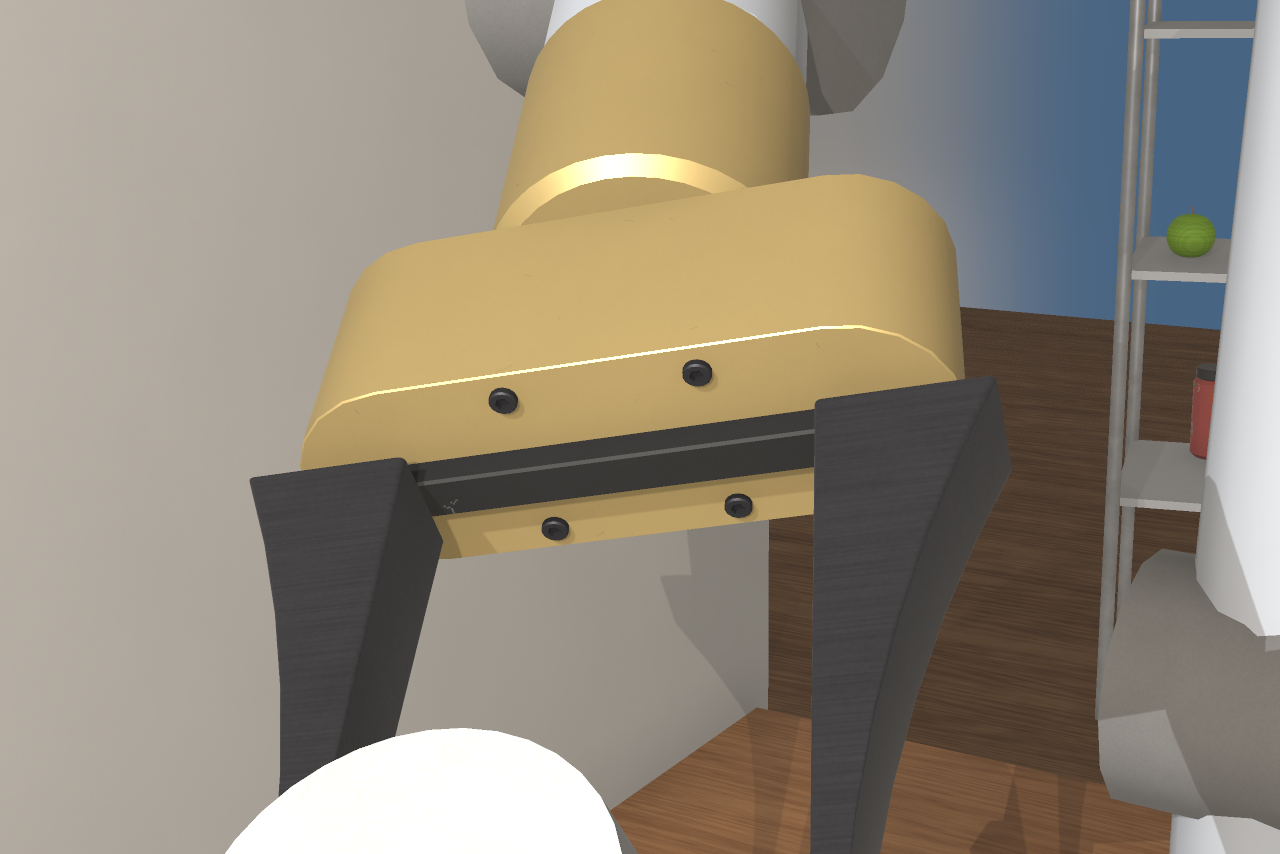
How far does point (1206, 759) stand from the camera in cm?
50.5

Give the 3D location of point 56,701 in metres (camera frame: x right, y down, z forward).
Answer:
(-0.170, 0.080, 0.537)

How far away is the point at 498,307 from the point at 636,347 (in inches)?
1.25

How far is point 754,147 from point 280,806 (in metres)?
0.178

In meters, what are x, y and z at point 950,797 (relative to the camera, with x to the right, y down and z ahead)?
(0.139, 0.166, 0.822)

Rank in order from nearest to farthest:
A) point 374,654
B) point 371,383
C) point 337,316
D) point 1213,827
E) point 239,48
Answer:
1. point 374,654
2. point 371,383
3. point 1213,827
4. point 239,48
5. point 337,316

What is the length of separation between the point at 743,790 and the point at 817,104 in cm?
46.8

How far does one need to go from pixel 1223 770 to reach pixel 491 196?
1.100ft

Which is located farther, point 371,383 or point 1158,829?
point 1158,829

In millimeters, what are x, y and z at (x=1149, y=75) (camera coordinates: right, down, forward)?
(713, -492, 2575)

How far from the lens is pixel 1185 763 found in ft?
1.673

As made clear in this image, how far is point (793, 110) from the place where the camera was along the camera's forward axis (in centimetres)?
37.2

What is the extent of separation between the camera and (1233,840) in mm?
515

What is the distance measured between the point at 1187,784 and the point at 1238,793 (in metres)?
0.014

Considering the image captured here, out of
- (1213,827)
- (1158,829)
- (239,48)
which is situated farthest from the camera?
(1158,829)

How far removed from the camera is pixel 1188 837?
53.0 cm

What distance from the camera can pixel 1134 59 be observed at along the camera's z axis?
7.457 feet

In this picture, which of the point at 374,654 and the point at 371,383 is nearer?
the point at 374,654

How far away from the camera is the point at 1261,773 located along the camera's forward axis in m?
0.497

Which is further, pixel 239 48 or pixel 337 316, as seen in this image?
pixel 337 316

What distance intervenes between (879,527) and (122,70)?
13.20 inches

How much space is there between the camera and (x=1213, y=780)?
0.507 meters

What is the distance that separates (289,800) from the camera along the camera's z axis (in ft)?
0.696
